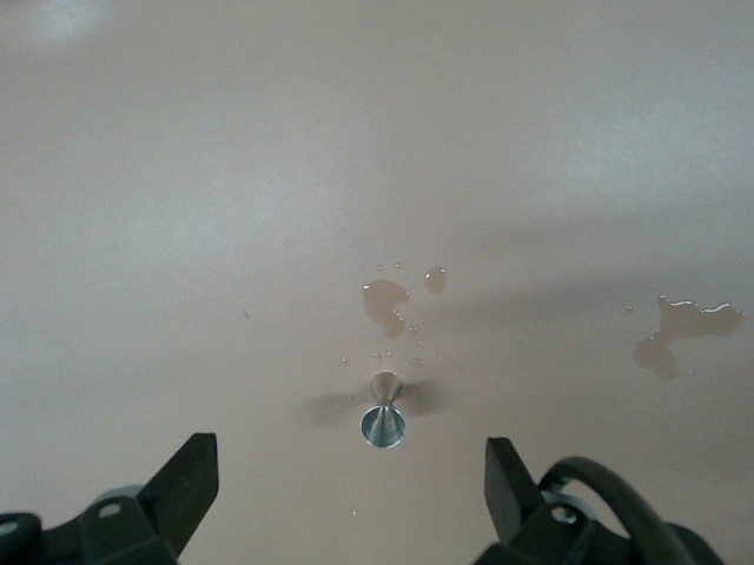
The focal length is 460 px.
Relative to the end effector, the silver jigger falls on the right.
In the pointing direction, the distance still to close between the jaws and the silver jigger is 42 cm.
